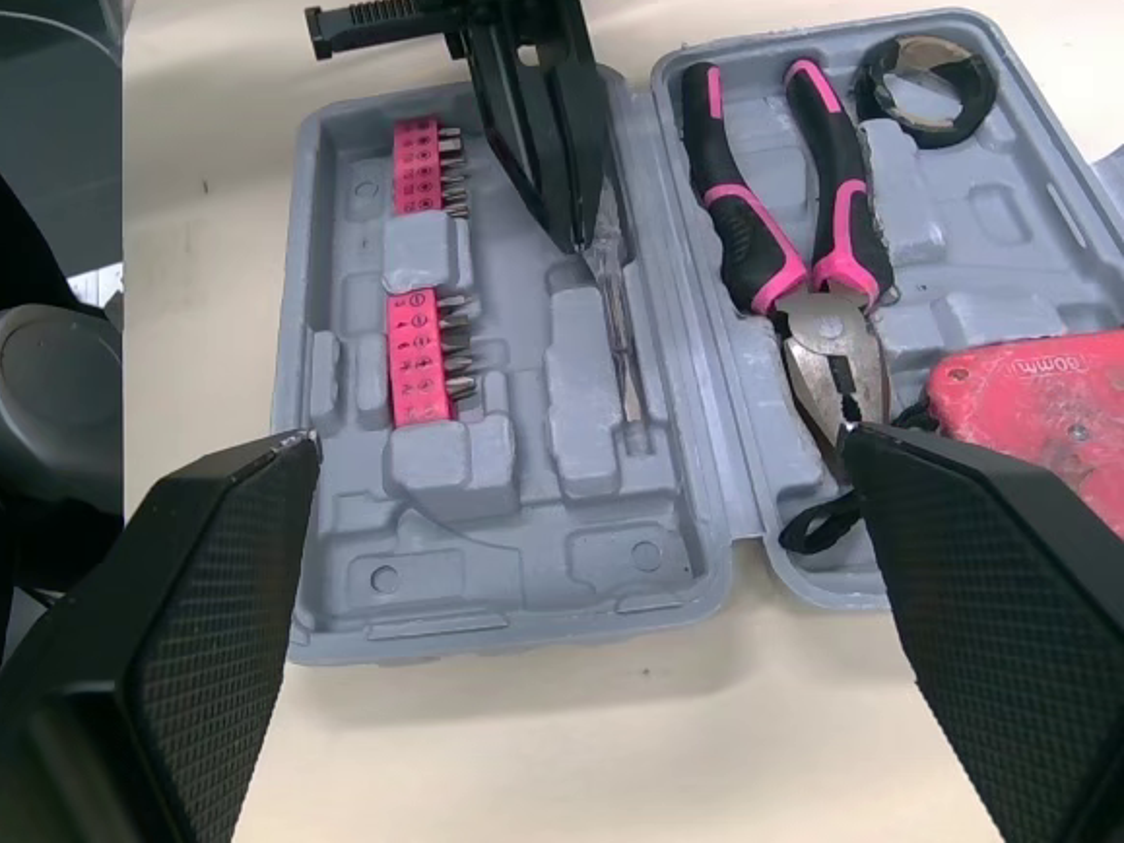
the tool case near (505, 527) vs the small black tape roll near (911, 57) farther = The small black tape roll.
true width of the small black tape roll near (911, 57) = 4.3 cm.
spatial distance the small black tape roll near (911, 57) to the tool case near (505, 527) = 20.9 cm.
